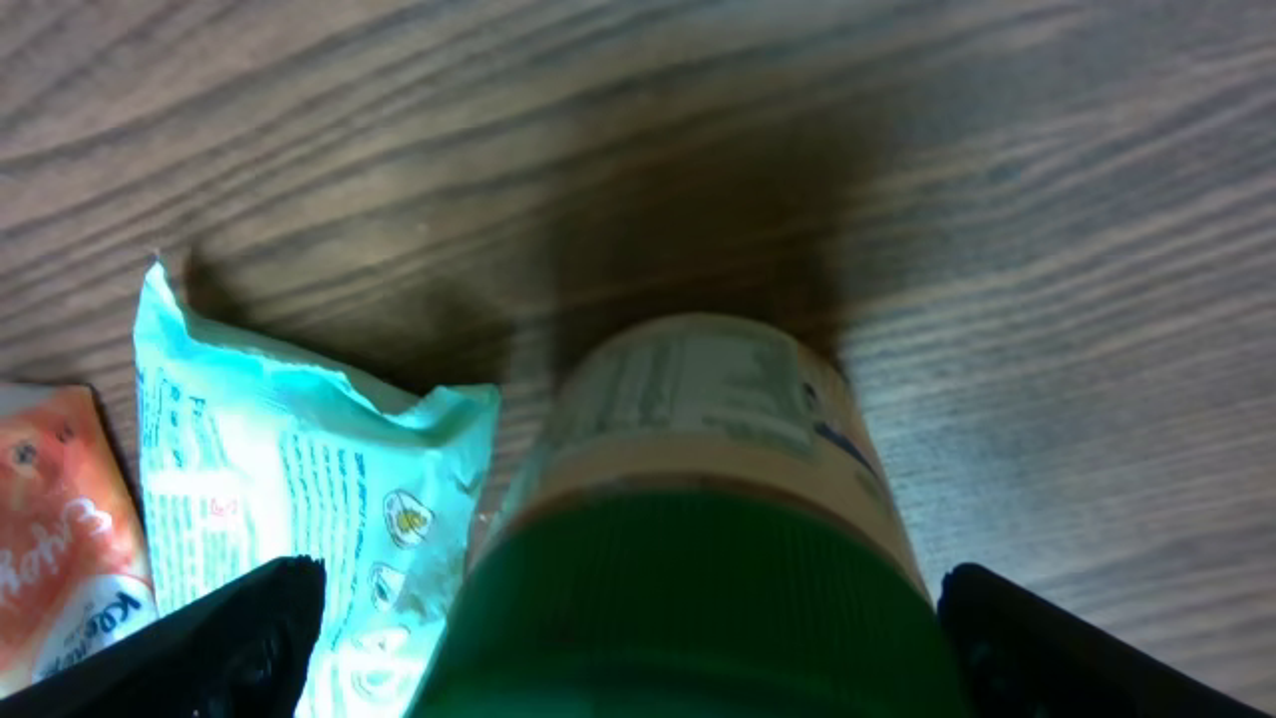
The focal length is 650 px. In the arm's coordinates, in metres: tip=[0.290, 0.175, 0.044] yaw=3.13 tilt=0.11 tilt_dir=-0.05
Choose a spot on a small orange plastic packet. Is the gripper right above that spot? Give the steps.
Small orange plastic packet: at (76, 591)
Where the gripper would land: (658, 420)
Offset right in the picture: about -0.142 m
Offset up in the picture: about -0.050 m
Picture right, in the arm's axes = (cos(yaw), sin(yaw)) = (cos(3.13), sin(3.13)) = (-1.000, 0.012)
Picture up, in the arm's axes = (-sin(yaw), cos(yaw)) = (-0.012, -1.000)
Move = offset right * picture right + offset up * picture up = -0.142 * (-1.000, 0.012) + (-0.050) * (-0.012, -1.000) = (0.143, 0.048) m
Goal = tip + move = (0.290, 0.175) + (0.143, 0.048) = (0.433, 0.223) m
Distance to move = sqrt(0.143^2 + 0.048^2) = 0.151 m
Lined up (within 0.02 m)? 0.151 >= 0.02, so no
